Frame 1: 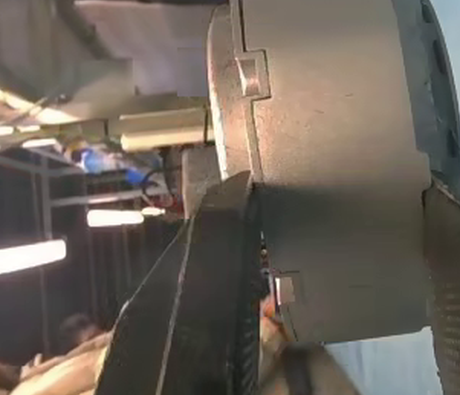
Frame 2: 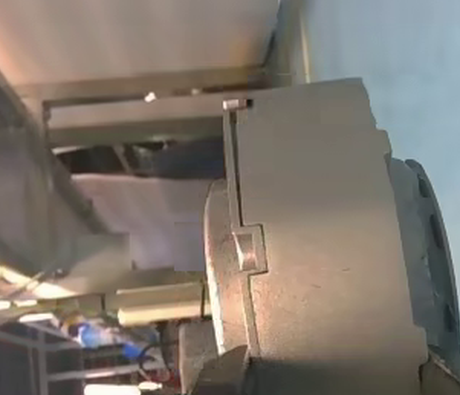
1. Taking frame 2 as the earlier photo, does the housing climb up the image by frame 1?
yes
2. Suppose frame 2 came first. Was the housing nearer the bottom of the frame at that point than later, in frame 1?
yes
